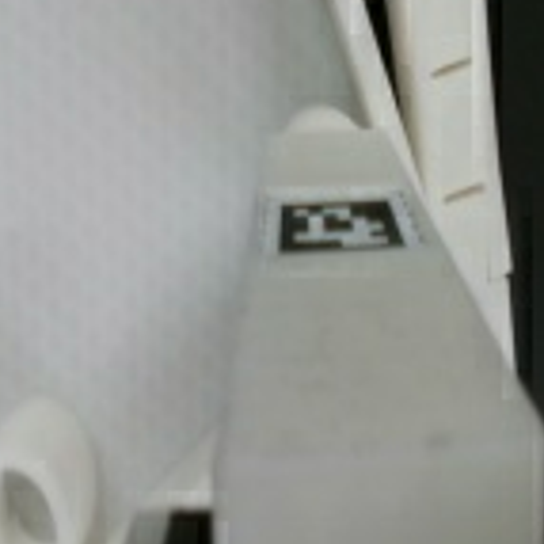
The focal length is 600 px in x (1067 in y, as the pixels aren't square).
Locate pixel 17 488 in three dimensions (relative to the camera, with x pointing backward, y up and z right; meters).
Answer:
(-0.193, -0.037, -0.077)

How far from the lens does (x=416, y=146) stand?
164 mm

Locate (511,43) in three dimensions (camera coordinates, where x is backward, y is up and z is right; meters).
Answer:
(-0.184, 0.041, 0.076)

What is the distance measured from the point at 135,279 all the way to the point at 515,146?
0.405ft

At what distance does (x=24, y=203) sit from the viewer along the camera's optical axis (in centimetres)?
19.0

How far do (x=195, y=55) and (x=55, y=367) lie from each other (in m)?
0.070

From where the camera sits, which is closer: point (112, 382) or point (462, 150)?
point (462, 150)

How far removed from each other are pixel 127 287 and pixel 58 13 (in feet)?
0.164

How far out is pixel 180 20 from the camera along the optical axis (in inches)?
7.22

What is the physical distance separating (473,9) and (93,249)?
119 mm

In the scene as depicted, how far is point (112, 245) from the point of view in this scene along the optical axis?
19.1 centimetres

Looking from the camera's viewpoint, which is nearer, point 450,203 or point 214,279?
point 450,203

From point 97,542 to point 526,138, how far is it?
156 millimetres

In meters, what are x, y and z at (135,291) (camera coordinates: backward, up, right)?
(-0.192, -0.003, -0.042)

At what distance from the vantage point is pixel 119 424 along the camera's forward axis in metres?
0.197

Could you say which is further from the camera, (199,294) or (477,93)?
(199,294)

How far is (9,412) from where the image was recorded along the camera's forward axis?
0.196 metres

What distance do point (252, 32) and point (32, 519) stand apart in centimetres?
10.9

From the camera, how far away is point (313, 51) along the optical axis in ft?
0.602

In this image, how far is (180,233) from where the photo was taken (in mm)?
190

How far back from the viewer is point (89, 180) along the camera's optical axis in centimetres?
18.9
